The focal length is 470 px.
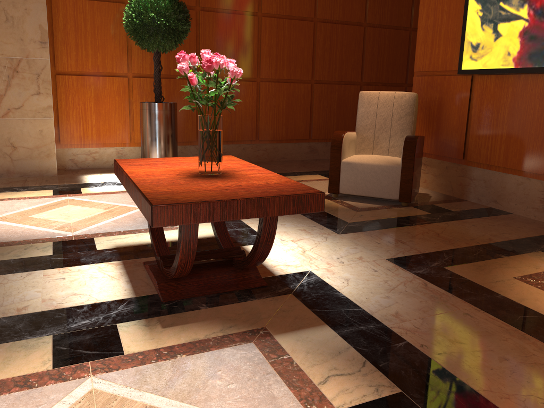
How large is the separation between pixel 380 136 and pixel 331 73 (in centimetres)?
236

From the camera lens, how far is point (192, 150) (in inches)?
233

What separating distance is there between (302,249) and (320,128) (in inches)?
154

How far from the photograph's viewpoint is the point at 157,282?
7.32 ft

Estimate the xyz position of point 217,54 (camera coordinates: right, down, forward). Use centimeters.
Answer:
(-26, -63, 227)

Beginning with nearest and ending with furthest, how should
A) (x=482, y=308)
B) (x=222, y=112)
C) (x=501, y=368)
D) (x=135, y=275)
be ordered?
(x=501, y=368), (x=482, y=308), (x=135, y=275), (x=222, y=112)

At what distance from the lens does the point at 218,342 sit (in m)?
1.80

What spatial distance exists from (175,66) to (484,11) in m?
3.36

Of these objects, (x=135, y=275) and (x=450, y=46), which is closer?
(x=135, y=275)

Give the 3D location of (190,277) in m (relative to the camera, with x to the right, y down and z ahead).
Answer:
(-0.40, 0.45, 2.30)

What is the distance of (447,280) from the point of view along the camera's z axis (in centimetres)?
246

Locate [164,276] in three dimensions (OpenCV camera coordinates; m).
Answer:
(-0.52, 0.44, 2.29)

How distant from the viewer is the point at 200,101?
2202mm

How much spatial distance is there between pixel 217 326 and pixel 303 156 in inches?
190

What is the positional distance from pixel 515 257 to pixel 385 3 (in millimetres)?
4821

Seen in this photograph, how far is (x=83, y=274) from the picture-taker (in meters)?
2.41

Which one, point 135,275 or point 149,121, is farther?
point 149,121

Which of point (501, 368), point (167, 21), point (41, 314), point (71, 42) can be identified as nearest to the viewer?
point (501, 368)

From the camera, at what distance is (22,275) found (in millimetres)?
2372

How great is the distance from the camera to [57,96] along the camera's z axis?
203 inches

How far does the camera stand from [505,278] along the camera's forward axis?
2.51m

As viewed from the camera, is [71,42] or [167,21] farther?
[71,42]

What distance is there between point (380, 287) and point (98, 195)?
277 cm
